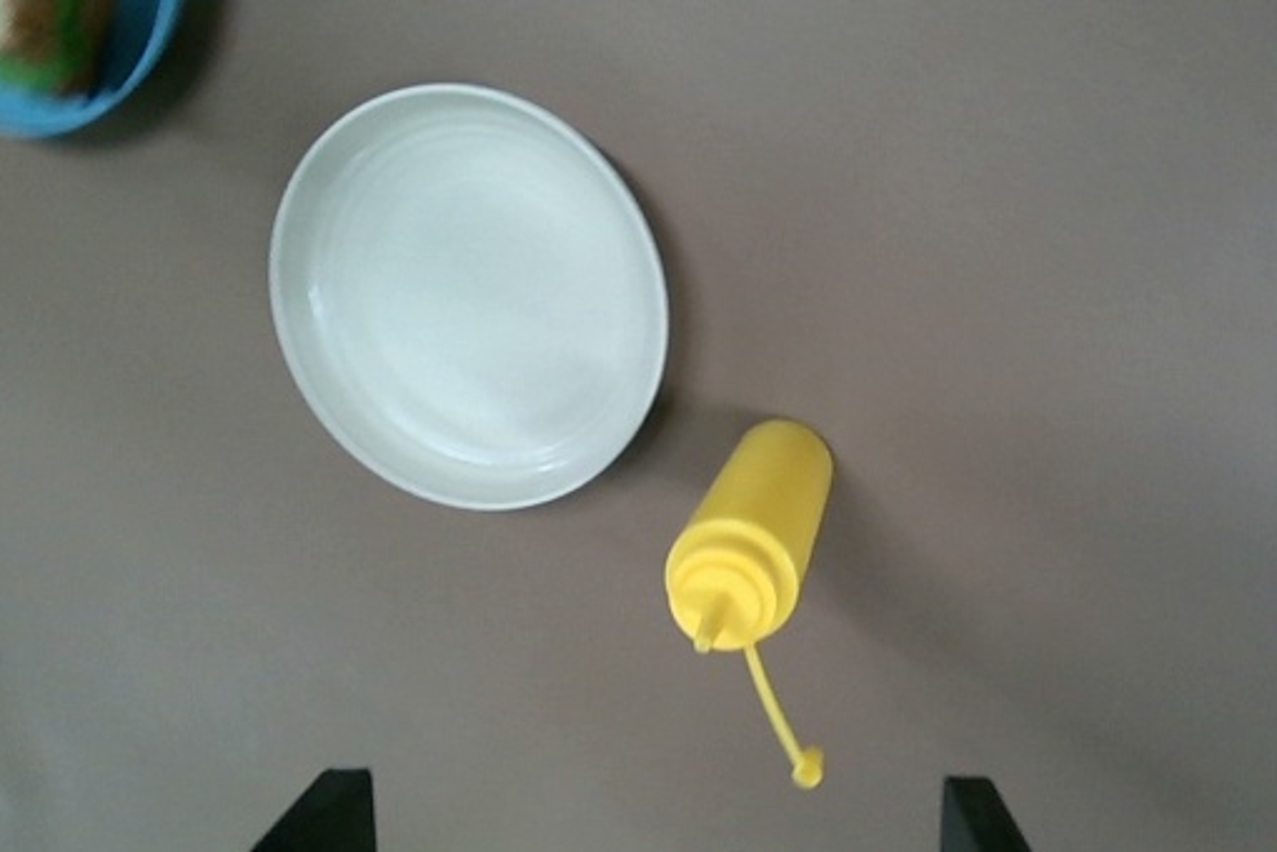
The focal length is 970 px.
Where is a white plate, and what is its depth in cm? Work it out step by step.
Position in the image: (469, 301)
Edges: (469, 86), (469, 507)
Span in pixels = 507 - 86 = 421 px
Physical span ≈ 19.9 cm
Distance from the camera = focal length · physical span / span in pixels = 970 · 19.9 / 421 = 45.9 cm
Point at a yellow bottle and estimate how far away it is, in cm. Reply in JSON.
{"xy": [737, 565], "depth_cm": 32.6}
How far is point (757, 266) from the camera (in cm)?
44.5
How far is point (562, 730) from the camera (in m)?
0.548
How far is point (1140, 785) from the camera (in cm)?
48.2
